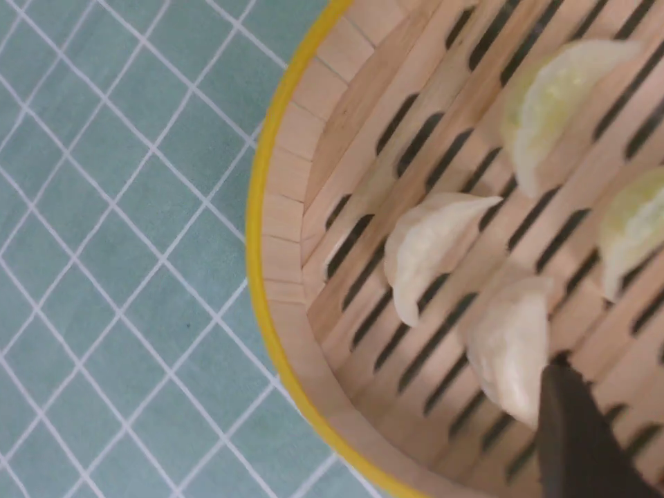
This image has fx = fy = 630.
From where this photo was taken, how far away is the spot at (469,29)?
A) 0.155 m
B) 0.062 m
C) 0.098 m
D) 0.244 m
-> D)
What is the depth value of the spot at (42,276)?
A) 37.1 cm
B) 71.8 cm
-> A)
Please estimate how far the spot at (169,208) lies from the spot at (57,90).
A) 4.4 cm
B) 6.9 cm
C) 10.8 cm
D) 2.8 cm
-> C)
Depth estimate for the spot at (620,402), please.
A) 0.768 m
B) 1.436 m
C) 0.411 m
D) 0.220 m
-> D)
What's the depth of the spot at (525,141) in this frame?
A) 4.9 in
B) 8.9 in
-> B)
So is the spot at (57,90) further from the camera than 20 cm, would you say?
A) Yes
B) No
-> A)
